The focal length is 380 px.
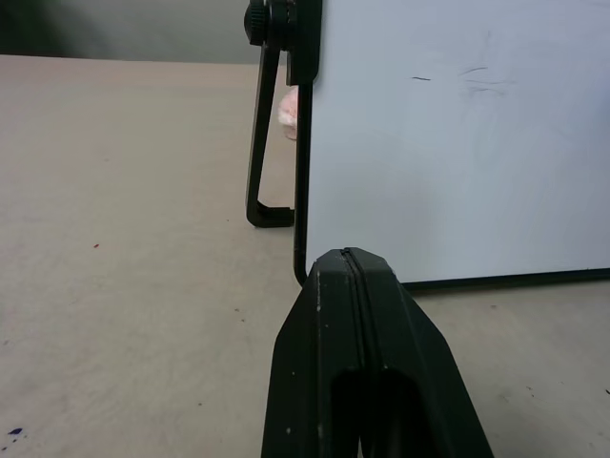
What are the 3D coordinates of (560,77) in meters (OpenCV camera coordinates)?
(0.096, -0.057, 0.139)

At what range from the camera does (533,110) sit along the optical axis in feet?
0.47

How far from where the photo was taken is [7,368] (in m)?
0.13

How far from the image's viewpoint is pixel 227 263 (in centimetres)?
18.6

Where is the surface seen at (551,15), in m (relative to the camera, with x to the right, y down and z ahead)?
(0.087, -0.076, 0.130)

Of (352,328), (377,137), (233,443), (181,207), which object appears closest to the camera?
(352,328)

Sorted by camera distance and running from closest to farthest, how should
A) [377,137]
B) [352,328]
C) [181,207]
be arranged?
1. [352,328]
2. [377,137]
3. [181,207]

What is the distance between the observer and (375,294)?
70mm

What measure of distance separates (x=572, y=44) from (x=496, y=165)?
4.9 centimetres

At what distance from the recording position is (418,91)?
13.3 centimetres

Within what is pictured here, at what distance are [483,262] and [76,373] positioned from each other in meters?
0.17

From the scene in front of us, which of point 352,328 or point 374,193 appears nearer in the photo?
point 352,328

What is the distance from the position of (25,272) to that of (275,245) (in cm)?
12.0

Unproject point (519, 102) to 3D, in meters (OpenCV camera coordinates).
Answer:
(0.081, -0.048, 0.140)

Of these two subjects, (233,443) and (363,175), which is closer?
(233,443)

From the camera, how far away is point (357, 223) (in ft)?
0.48

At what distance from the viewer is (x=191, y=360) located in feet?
0.46

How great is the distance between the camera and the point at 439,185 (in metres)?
0.15

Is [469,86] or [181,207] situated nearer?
[469,86]

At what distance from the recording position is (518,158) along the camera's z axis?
14.9 cm

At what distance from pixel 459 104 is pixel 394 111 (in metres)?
0.03

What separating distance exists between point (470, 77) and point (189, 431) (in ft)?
0.51

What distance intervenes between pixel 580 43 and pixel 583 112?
0.03 metres
